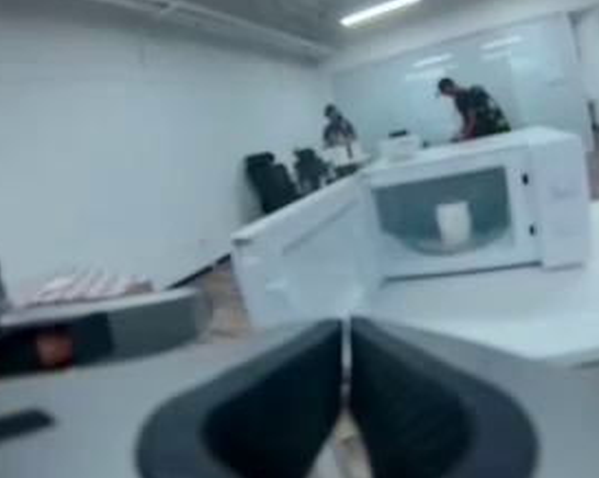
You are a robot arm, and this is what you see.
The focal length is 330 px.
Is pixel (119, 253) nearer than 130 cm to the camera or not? No.
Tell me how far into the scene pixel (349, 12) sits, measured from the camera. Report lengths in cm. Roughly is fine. 471
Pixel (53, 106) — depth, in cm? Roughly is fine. 236
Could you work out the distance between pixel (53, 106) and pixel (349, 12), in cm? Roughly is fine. 472
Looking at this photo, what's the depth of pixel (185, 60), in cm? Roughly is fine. 339
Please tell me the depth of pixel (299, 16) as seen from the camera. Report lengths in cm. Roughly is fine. 470
